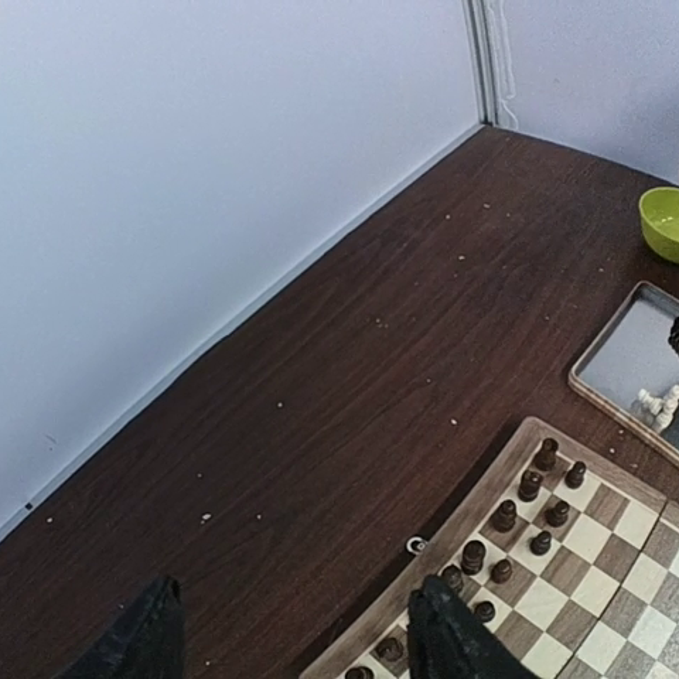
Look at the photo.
Q1. What left-right and up-down translation of the end effector aligns it with the board at (616,604), leaving depth alone?
A. 230 mm to the right / 182 mm up
B. 230 mm to the left / 182 mm up
C. 230 mm to the right / 182 mm down
D. 230 mm to the left / 182 mm down
A1. C

Q2. From the tips of the fingers, how far is it to the tray at (628,360)?
A. 176 mm
B. 448 mm
C. 715 mm
D. 281 mm
A2. B

Q3. How far in front of the tool tip does the board at (616,604) sit along the gripper's axis, ignoring sideways offset?
A. 48 mm
B. 97 mm
A3. B

